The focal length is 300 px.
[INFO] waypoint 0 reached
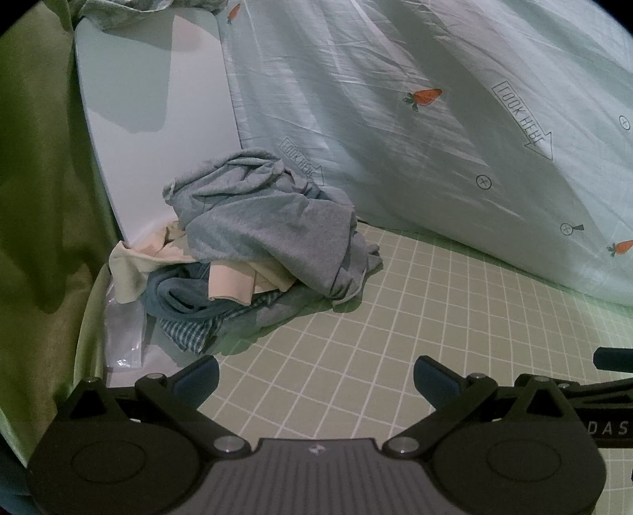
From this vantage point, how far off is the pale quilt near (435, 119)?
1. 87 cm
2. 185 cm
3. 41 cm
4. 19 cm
3
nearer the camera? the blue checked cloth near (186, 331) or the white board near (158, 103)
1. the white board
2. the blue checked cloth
2
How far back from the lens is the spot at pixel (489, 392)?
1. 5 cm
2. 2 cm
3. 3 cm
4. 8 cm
4
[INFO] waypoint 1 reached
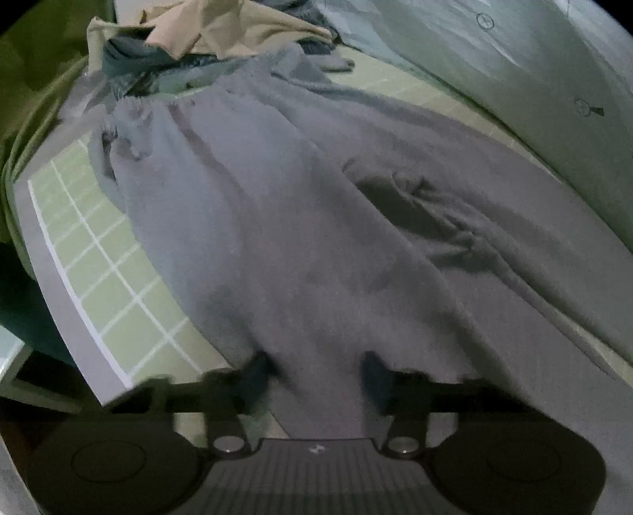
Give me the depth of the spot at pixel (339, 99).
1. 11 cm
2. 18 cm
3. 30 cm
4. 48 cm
3
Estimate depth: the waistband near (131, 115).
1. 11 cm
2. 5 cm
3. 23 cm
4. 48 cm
3
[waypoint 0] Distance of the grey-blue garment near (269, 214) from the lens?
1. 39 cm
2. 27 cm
1
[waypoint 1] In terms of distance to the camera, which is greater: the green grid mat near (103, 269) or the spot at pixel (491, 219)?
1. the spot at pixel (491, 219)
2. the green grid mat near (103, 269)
1
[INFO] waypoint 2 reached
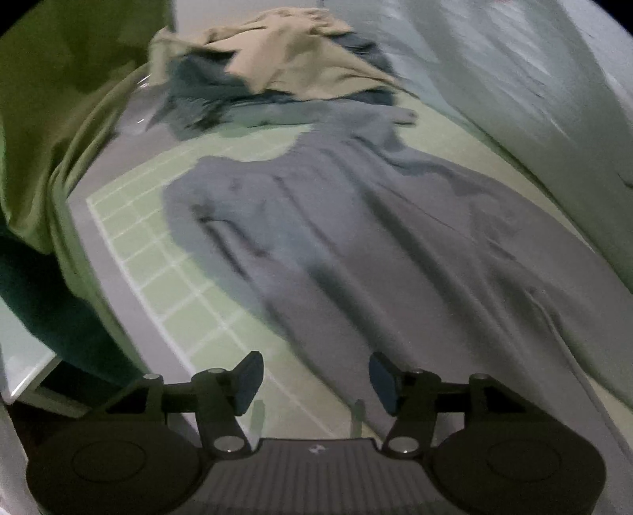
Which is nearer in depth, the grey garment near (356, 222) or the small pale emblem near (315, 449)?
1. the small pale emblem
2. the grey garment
1
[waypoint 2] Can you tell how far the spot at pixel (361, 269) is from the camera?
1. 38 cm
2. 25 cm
2
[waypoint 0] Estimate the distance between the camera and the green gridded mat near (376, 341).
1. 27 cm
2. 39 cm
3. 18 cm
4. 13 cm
2
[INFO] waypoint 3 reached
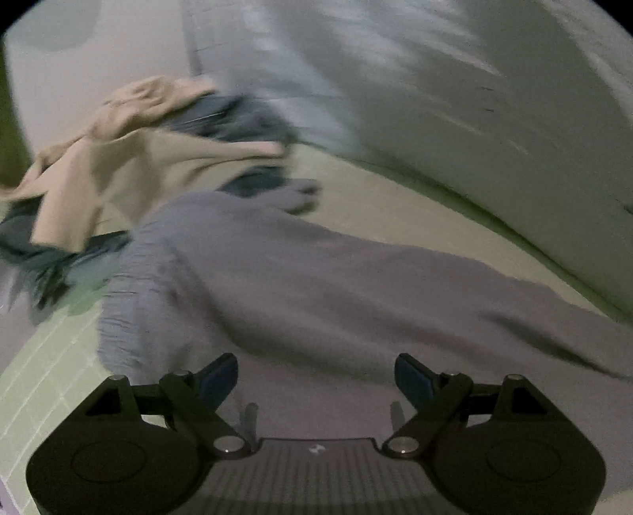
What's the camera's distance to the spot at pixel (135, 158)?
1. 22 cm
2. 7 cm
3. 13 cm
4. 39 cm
1
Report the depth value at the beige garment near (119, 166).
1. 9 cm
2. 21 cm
2
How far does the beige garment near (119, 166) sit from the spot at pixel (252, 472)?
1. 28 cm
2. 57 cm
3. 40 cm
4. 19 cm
1
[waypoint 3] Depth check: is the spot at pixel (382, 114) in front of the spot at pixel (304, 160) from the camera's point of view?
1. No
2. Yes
2
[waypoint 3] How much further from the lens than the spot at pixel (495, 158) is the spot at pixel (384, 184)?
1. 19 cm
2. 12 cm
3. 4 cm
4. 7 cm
2
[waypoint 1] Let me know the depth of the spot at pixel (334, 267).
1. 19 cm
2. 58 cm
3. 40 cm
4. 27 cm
1
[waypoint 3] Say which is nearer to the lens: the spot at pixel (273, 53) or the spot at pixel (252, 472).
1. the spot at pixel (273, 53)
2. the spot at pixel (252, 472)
2
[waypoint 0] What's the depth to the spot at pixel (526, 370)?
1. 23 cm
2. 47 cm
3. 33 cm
3
